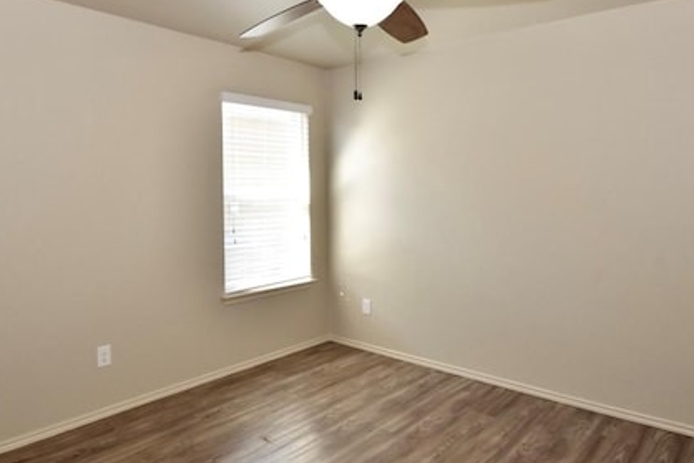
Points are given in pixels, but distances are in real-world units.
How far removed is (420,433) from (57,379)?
204cm

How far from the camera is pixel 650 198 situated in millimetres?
2871

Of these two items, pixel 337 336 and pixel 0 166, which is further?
pixel 337 336

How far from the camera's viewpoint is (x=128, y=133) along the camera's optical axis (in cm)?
302

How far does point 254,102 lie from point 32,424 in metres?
2.43

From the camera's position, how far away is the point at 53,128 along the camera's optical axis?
2.70 m

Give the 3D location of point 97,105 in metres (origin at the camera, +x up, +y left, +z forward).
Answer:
(0.75, 1.48, 2.87)

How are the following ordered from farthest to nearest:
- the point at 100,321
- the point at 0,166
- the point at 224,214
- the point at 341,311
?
the point at 341,311 > the point at 224,214 > the point at 100,321 > the point at 0,166

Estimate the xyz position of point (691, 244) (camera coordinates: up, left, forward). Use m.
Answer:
(-0.06, -1.87, 2.77)

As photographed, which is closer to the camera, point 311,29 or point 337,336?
point 311,29

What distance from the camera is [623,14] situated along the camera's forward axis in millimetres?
2835

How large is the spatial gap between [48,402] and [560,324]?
305cm

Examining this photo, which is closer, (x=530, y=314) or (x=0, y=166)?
(x=0, y=166)

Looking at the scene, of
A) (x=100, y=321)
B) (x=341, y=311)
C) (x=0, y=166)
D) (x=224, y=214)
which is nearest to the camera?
(x=0, y=166)

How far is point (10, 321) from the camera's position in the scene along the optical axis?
2.63 meters

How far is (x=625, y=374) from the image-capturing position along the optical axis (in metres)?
3.05

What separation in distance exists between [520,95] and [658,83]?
0.77 metres

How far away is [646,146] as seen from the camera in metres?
2.85

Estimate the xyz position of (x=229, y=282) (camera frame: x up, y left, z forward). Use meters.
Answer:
(-0.36, 0.86, 3.67)

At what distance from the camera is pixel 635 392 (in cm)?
302

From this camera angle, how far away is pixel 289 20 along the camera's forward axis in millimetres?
2023

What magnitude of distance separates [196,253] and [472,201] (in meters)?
1.96

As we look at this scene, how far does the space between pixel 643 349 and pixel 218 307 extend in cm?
270
